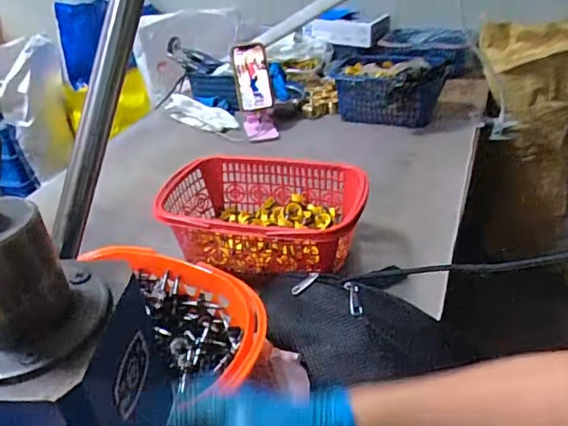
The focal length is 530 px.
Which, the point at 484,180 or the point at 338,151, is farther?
the point at 484,180

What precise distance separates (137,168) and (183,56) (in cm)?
44.4

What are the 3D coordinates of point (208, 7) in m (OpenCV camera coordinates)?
(-0.220, -0.596, 1.516)

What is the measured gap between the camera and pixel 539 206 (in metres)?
1.465

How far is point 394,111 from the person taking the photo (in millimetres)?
1113

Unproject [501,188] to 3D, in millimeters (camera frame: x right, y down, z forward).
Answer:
(574, -65, 1413)

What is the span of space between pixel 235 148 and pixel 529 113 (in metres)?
0.717

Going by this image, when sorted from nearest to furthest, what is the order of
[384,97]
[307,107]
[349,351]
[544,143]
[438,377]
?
[438,377]
[349,351]
[384,97]
[307,107]
[544,143]

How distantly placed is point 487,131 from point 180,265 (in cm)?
83.4

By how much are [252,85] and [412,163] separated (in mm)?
372

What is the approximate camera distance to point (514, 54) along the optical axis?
1.289m

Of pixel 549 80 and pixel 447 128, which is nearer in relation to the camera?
pixel 447 128

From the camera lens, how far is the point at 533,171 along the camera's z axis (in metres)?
1.411

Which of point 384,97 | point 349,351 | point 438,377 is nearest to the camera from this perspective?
point 438,377

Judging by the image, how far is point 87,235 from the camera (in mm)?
880

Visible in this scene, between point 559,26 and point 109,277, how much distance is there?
1.335 m

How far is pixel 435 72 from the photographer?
3.583ft

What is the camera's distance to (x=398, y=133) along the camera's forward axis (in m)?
1.151

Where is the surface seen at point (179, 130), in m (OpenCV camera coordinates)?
(-0.235, -0.186, 1.172)

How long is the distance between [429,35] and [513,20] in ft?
0.837

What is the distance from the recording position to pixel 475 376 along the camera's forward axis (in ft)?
1.222

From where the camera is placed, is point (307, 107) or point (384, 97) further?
point (307, 107)

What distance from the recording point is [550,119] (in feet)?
4.325
